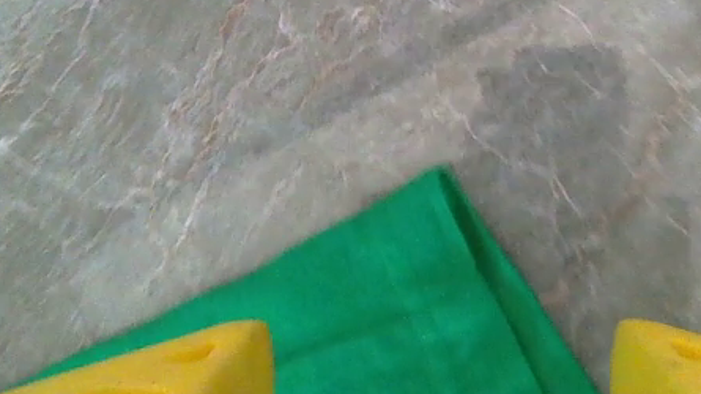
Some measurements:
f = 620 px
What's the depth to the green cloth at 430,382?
12.8 cm
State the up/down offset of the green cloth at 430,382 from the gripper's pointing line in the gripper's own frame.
Down by 3.3 cm
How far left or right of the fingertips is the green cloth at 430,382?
Left by 0.2 cm
